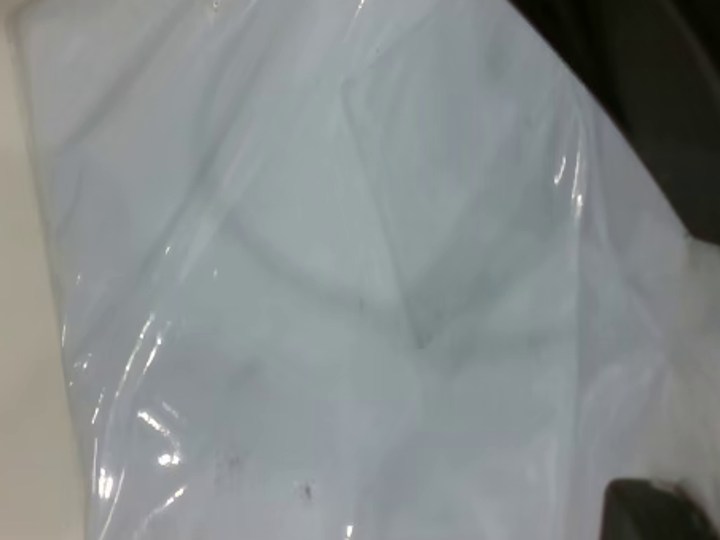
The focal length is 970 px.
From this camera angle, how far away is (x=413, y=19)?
292 millimetres

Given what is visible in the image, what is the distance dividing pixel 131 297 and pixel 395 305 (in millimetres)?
87

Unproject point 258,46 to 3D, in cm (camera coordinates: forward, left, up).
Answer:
(31.3, 3.3, 7.2)

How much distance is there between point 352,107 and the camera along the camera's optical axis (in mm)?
288

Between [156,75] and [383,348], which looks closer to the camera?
[383,348]

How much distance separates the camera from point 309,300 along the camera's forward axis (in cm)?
26.7

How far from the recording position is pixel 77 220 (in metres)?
0.314

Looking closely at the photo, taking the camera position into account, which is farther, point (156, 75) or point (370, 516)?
point (156, 75)

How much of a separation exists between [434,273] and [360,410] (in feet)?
0.133

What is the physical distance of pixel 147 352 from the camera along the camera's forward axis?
282mm

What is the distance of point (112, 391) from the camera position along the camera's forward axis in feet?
0.924

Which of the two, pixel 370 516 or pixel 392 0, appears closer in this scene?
pixel 370 516

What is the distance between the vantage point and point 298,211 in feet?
0.923

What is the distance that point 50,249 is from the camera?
0.313 m

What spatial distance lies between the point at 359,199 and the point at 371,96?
0.111ft

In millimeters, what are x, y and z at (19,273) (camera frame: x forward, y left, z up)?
(314, 112, -1)

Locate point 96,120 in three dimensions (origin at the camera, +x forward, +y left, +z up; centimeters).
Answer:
(32.8, 9.0, 5.1)

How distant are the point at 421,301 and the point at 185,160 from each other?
9.9cm

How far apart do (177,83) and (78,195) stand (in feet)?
0.162

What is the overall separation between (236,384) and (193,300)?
3.2cm

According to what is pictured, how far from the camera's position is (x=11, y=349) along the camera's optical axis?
302 mm
